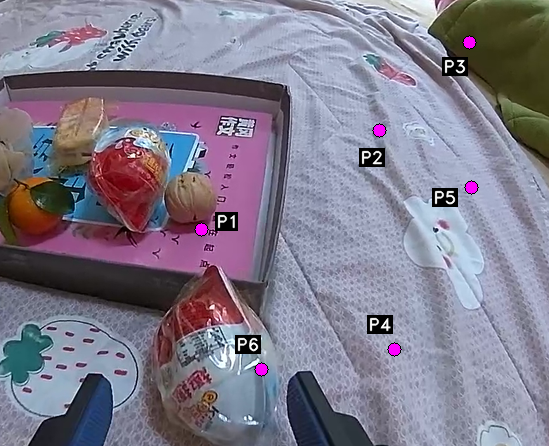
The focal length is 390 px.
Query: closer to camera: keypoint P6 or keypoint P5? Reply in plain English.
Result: Keypoint P6, by the look of it.
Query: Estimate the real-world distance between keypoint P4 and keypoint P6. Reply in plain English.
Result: I'd say 89 millimeters.
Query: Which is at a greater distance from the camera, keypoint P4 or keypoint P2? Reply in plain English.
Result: I think keypoint P2.
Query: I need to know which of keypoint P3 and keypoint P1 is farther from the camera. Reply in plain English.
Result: Keypoint P3, it's more distant.
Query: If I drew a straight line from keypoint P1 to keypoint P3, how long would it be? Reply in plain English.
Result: ~598 millimeters
